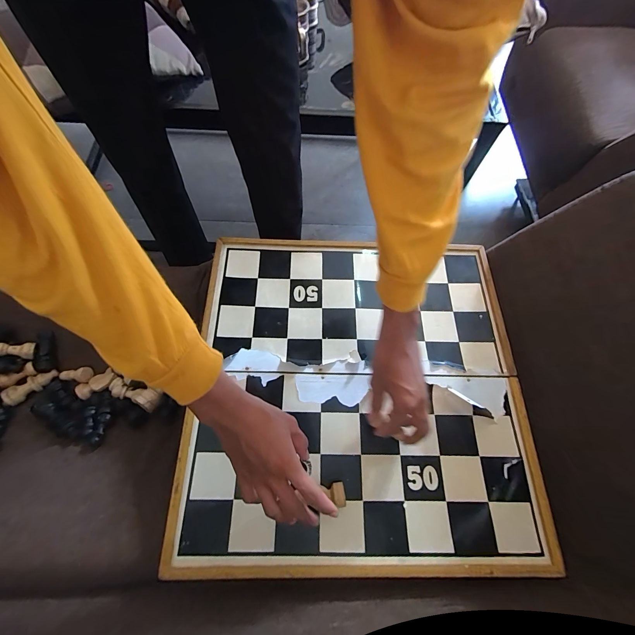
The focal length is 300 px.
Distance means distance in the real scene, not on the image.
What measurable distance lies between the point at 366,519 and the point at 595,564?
0.26m

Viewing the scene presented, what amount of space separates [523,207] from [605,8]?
79.9 cm

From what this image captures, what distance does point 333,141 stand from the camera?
4.134ft

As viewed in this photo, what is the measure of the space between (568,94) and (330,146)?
2.573ft

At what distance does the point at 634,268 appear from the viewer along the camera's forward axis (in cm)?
35.9

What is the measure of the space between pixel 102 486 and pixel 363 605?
0.39 m

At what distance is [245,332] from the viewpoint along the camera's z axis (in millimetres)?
483

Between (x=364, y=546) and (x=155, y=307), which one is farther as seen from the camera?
(x=364, y=546)

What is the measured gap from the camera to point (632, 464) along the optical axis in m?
0.34

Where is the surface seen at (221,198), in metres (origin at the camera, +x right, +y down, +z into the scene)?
(-0.381, -0.473, 1.173)

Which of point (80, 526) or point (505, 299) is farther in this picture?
point (505, 299)

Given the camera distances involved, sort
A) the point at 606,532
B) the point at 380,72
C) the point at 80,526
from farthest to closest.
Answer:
1. the point at 80,526
2. the point at 606,532
3. the point at 380,72

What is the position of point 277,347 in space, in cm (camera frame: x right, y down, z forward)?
(-6.4, 4.8, 47.5)

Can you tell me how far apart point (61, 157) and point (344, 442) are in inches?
16.48

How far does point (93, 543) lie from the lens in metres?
0.38

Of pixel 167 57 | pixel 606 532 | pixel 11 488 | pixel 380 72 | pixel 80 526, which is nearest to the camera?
pixel 380 72

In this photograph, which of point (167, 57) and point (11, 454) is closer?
point (11, 454)

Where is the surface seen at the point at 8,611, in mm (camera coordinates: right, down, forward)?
(-369, 351, 353)

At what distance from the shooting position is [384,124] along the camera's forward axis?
25.0cm

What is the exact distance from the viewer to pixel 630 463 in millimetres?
340

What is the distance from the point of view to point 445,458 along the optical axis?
41.8 cm

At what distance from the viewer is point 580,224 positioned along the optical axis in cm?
42.8

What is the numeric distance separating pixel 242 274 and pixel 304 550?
0.42 metres
